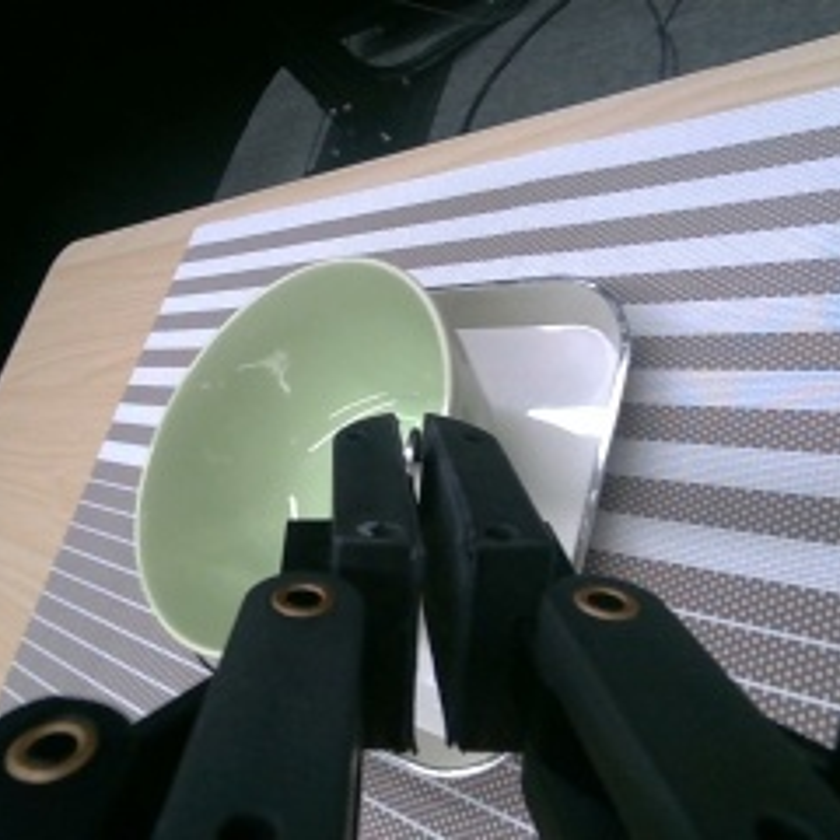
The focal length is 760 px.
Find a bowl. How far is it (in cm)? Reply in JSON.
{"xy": [330, 355], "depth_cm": 26.3}
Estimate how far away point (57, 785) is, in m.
0.052
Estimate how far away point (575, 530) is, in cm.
21.8
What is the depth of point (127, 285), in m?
0.490
